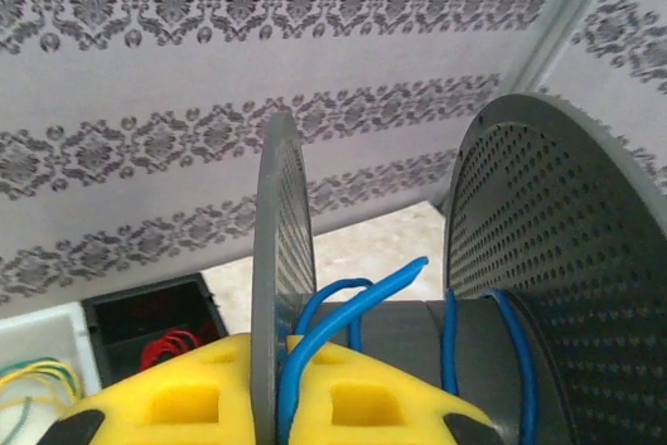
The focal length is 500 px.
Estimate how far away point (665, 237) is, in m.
0.083
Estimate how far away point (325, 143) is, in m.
0.588
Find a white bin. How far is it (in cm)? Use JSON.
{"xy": [0, 401], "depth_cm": 44.2}
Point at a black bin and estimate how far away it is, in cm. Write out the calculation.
Position in the image: (133, 319)
Opposite edges: (91, 344), (210, 296)
Apparent size = √((210 − 91)² + (344 − 296)²) = 128 px
Real size ≈ 11.8 cm
Depth = focal length × real size ÷ apparent size = 500 × 11.8 ÷ 128 = 46.1 cm
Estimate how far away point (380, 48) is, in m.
0.526
